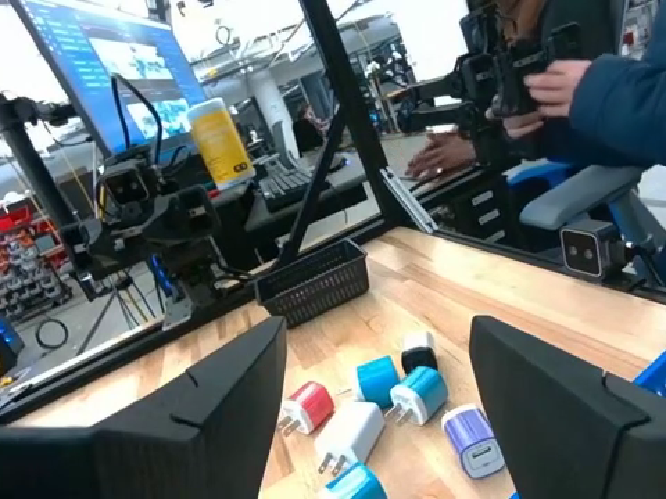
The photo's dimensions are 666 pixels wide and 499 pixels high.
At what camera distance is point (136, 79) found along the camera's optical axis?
1.14 m

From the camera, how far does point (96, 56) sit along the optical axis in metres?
1.01

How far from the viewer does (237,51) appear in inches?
152.95

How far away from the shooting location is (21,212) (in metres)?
3.88

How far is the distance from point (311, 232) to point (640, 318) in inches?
27.34

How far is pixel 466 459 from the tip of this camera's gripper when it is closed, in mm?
204

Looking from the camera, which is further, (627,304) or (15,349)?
(15,349)

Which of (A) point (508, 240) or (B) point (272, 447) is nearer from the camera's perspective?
(B) point (272, 447)

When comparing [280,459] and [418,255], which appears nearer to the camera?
[280,459]

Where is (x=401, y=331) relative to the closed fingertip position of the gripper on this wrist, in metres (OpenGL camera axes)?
(0.061, -0.067, -0.363)

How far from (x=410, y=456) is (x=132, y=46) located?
1.24 meters

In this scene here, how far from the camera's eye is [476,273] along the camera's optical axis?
52.5 cm

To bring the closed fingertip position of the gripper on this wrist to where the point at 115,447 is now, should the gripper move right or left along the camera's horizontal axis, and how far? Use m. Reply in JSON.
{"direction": "left", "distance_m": 0.031}

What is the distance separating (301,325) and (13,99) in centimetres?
91.0

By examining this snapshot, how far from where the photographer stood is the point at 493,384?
0.301ft

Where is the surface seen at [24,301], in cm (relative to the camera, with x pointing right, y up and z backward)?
(-274.7, -46.4, -400.9)

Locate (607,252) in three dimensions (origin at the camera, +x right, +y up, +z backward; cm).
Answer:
(24.1, -0.3, -38.9)

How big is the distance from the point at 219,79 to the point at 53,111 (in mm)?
3043

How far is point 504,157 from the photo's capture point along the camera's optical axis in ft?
2.76

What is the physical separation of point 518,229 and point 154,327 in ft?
2.24

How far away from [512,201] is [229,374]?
2.819ft

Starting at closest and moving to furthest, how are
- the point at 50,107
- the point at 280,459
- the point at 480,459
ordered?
the point at 480,459 → the point at 280,459 → the point at 50,107

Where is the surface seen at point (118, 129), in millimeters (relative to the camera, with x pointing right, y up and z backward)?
(-470, 264, -993)

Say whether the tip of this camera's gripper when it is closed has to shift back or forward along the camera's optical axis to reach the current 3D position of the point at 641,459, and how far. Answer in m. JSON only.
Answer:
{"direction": "back", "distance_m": 0.056}

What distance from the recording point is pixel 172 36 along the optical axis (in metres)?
1.42

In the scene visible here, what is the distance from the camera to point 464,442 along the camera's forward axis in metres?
0.27

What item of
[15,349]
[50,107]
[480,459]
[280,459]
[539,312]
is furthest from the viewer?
[15,349]
